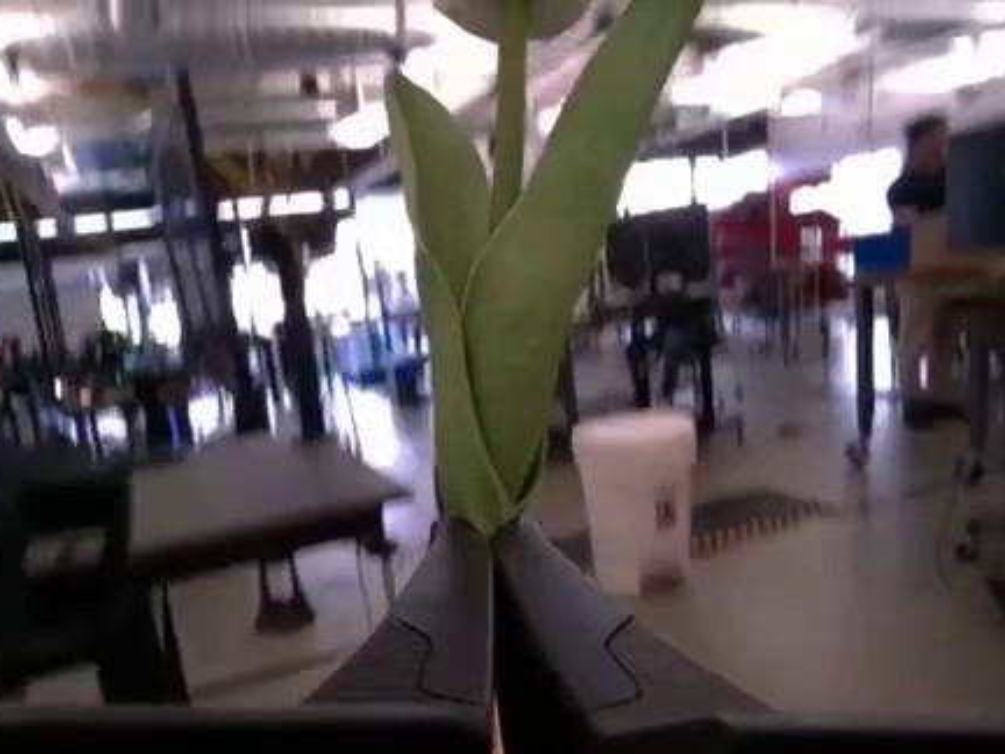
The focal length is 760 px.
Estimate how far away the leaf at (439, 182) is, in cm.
11.3
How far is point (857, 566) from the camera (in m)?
2.907
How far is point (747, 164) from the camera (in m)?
4.865
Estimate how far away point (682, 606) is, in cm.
276.0
